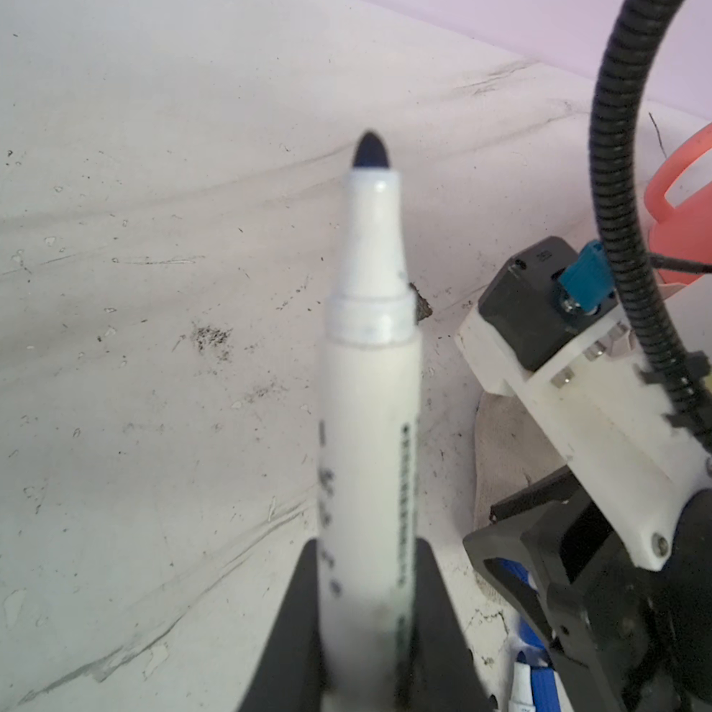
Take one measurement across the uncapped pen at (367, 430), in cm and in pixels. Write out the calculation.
Physical span ~ 1.2 cm
Endpoints: (319, 430), (417, 432)
Span in pixels = sqrt((417 - 319)**2 + (432 - 430)**2) = 98 px
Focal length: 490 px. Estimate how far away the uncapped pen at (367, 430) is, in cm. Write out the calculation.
Depth = focal length * physical span / span in pixels = 490 * 1.2 / 98 = 6.0 cm
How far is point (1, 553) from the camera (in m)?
0.188
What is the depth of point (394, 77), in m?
0.393
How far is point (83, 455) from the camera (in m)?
0.210
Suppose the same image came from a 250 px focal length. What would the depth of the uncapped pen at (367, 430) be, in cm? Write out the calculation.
Depth = focal length * physical span / span in pixels = 250 * 1.2 / 98 = 3.1 cm
